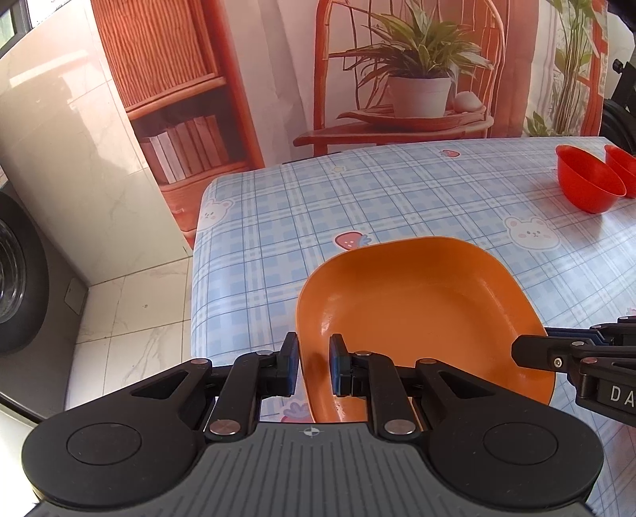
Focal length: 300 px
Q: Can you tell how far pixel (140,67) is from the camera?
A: 31.5 centimeters
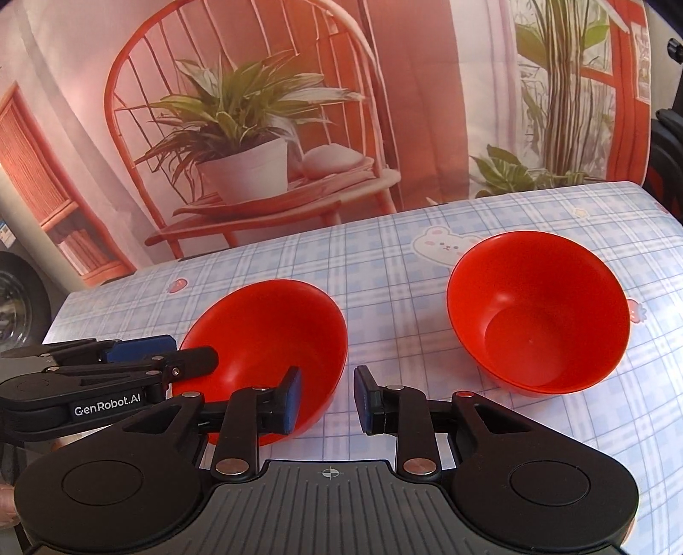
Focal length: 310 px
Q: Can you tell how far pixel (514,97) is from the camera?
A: 33.7 centimeters
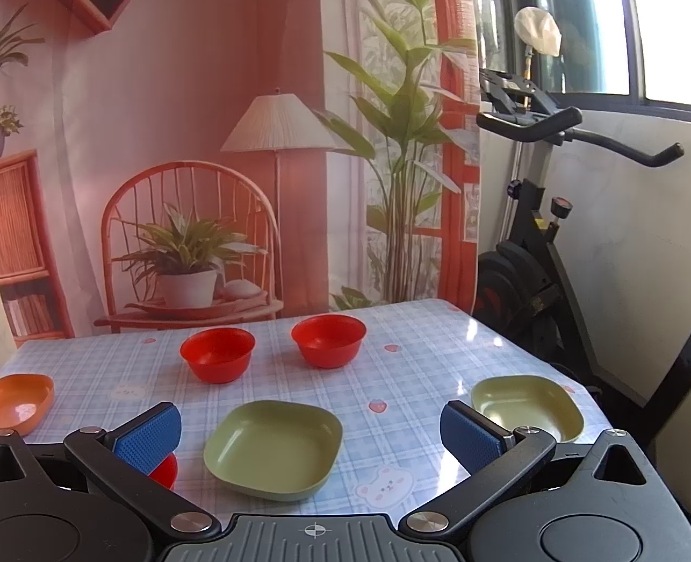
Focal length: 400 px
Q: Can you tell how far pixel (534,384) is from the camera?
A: 51.9 centimeters
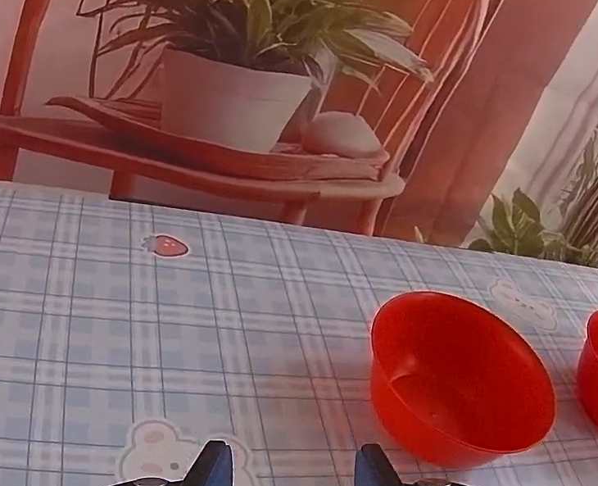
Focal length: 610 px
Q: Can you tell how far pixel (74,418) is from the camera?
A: 26.5 centimeters
